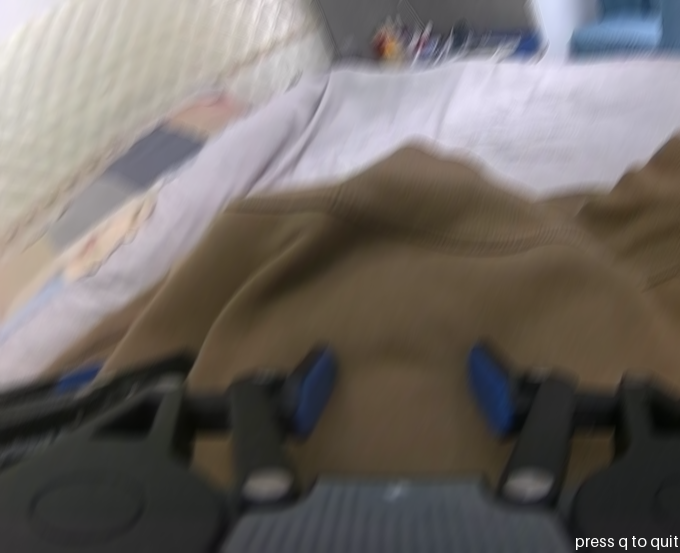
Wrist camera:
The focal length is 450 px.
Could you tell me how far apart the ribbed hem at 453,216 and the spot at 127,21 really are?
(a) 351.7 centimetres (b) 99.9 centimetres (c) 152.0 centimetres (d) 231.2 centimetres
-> (b) 99.9 centimetres
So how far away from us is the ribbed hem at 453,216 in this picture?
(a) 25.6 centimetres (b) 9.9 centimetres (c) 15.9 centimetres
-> (c) 15.9 centimetres
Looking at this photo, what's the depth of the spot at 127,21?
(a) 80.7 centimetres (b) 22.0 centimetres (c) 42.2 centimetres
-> (a) 80.7 centimetres
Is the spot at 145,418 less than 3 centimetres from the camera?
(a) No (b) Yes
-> (a) No
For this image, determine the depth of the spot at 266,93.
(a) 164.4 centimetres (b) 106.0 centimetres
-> (b) 106.0 centimetres
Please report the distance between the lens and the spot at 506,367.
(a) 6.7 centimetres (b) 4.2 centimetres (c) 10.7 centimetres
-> (c) 10.7 centimetres
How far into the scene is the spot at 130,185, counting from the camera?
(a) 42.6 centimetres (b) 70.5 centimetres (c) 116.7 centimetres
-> (b) 70.5 centimetres
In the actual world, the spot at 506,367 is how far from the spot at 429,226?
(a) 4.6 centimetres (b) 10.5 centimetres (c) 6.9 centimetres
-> (c) 6.9 centimetres
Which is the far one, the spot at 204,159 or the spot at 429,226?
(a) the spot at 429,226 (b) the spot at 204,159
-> (b) the spot at 204,159
